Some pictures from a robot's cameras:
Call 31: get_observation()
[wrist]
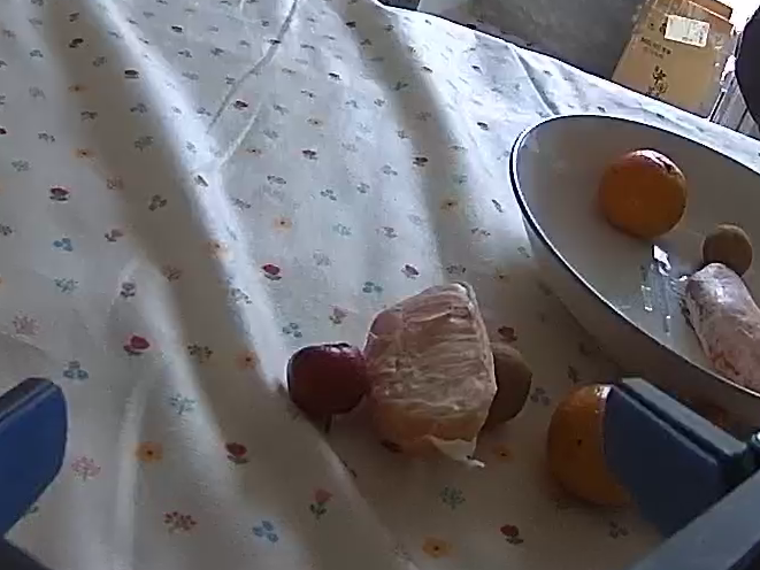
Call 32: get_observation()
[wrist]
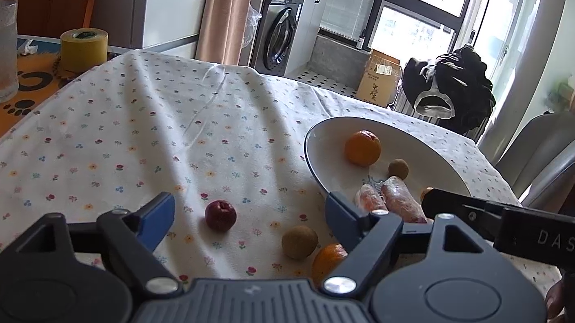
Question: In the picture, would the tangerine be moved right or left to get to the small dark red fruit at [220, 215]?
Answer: Left

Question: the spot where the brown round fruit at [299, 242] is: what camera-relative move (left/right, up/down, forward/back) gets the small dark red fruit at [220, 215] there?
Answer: Right 5.7 centimetres, then down 1.7 centimetres, then back 1.3 centimetres

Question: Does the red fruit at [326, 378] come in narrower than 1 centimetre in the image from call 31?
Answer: No

